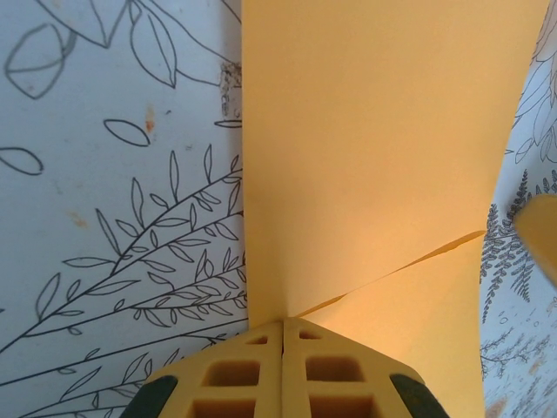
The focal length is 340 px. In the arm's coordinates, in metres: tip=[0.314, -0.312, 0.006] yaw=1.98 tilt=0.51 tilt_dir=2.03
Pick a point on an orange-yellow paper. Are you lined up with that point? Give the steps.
Orange-yellow paper: pixel (379, 102)
Where the gripper would land: (281, 336)
Error right in the picture ≈ 0.027 m
Error up in the picture ≈ 0.060 m
Picture right, in the arm's axes = (cos(yaw), sin(yaw)) = (cos(1.98), sin(1.98)) = (-0.398, 0.917)
Picture up, in the arm's axes = (-sin(yaw), cos(yaw)) = (-0.917, -0.398)
Move = error right * picture right + error up * picture up = 0.027 * (-0.398, 0.917) + 0.060 * (-0.917, -0.398) = (-0.066, 0.001) m
New position = tip + move = (0.314, -0.312) + (-0.066, 0.001) = (0.248, -0.311) m
Distance to move = sqrt((-0.066)^2 + 0.001^2) = 0.066 m
Lined up (within 0.02 m)? 0.066 >= 0.02, so no
